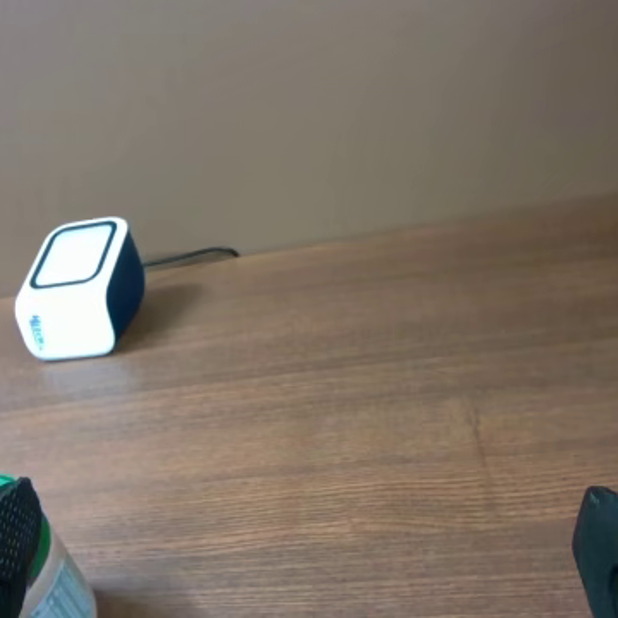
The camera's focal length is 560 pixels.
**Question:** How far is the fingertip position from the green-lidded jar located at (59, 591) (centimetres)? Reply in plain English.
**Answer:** Looks like 18.4 cm.

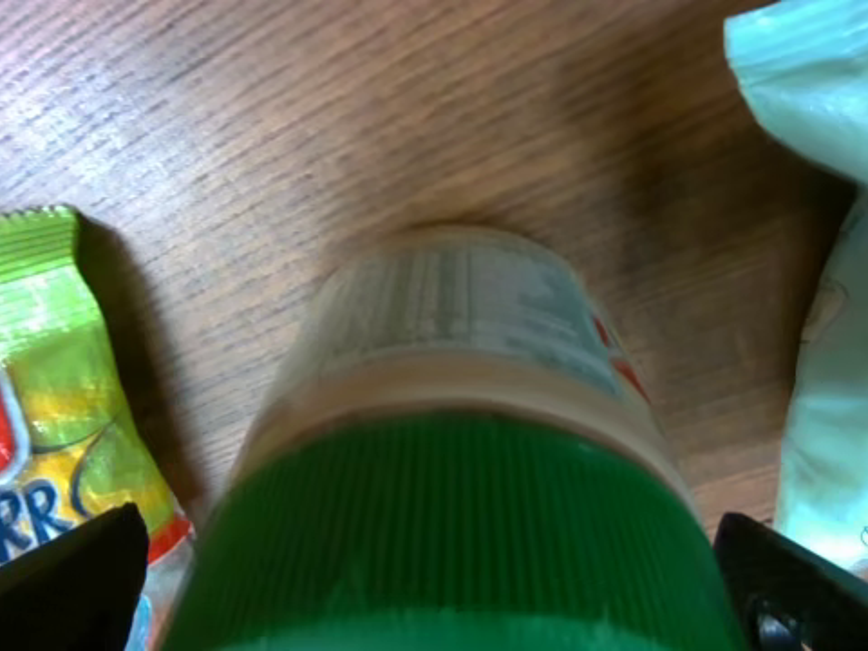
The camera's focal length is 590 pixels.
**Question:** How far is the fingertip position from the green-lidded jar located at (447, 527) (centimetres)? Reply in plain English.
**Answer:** Looks like 4.2 cm.

